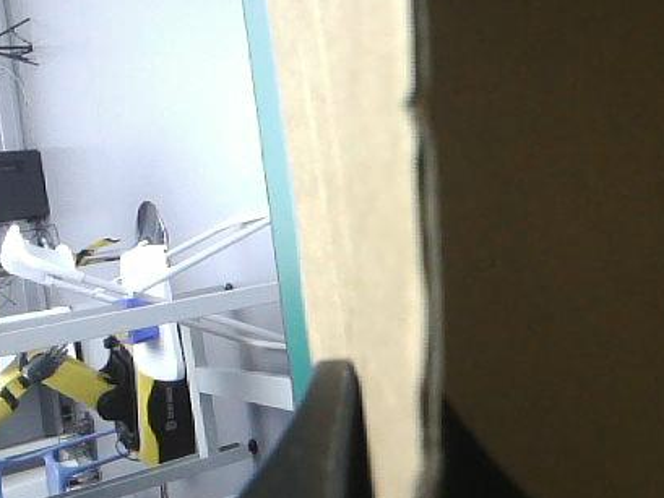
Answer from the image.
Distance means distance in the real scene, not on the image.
The vector from point (x=231, y=456) to point (x=241, y=177) has a length of 0.93 meters.
Between point (x=237, y=83) and point (x=111, y=325), the one more in the foreground is point (x=111, y=325).
The segment joining point (x=237, y=83) and point (x=119, y=357) has a length of 1.63 meters.
Point (x=181, y=190) is at a depth of 2.82 meters.
The camera is separated from point (x=241, y=177) by 2.36 meters.
